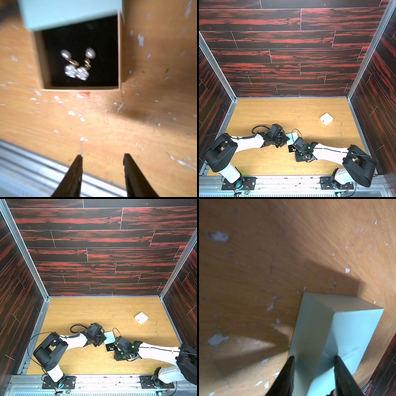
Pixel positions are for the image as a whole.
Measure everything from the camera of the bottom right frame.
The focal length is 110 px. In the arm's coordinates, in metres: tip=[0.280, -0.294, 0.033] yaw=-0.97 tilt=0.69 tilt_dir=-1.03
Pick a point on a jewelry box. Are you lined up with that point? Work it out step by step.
Jewelry box: pixel (347, 328)
Spot straight below the gripper: (310, 360)
Gap right in the image: about 0.024 m
Gap up in the image: about 0.031 m
Image right, in the arm's axes = (cos(yaw), sin(yaw)) = (cos(-0.97), sin(-0.97)) = (0.565, -0.825)
Image up, in the arm's axes = (-sin(yaw), cos(yaw)) = (0.825, 0.565)
Move = gap right * image right + gap up * image up = 0.024 * (0.565, -0.825) + 0.031 * (0.825, 0.565) = (0.039, -0.002) m
Target = tip + move = (0.280, -0.294) + (0.039, -0.002) = (0.319, -0.296) m
Length of the move = sqrt(0.039^2 + (-0.002)^2) = 0.039 m
Lined up (within 0.02 m)? 0.039 >= 0.02, so no
